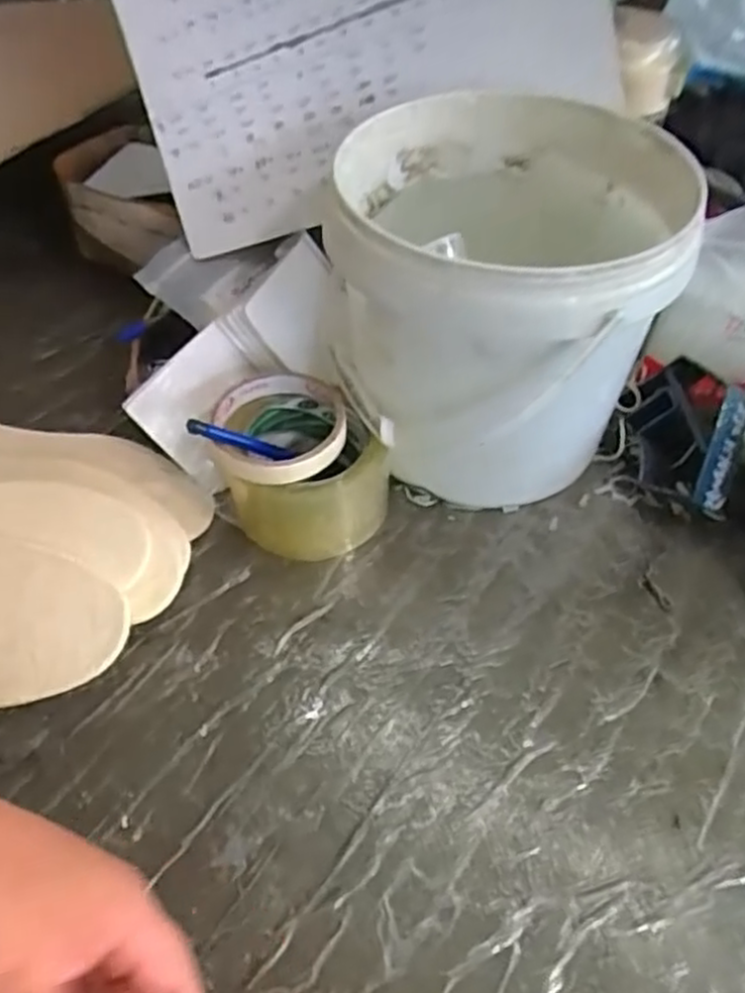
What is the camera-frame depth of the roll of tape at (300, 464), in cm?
47.8
